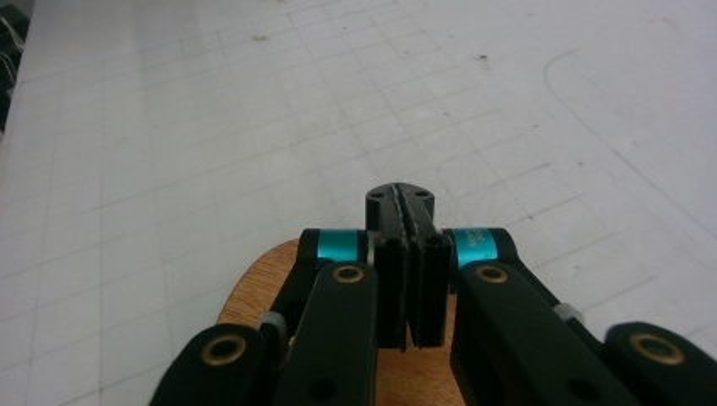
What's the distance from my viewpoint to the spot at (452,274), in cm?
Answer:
7.3
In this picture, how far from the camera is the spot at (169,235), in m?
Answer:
0.151
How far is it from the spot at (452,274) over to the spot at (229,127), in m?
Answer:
0.151
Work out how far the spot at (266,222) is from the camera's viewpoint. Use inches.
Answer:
6.0
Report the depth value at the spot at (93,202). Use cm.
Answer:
16.4
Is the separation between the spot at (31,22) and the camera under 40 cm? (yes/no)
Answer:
yes
